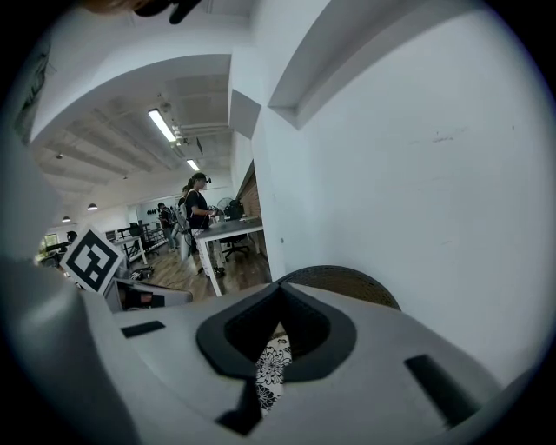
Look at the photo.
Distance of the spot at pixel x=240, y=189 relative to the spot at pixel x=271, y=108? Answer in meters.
2.764
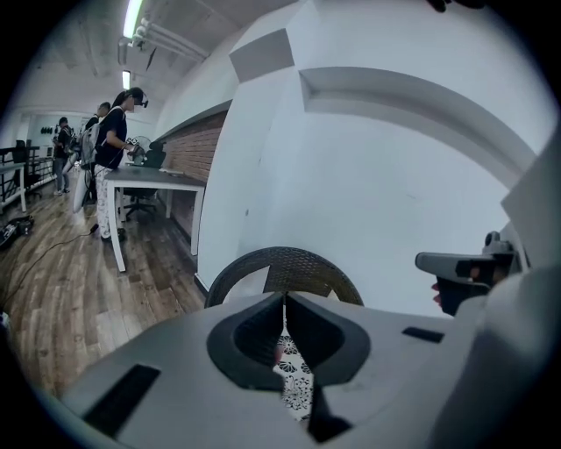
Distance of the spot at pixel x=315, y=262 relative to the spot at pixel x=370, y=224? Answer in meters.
0.278
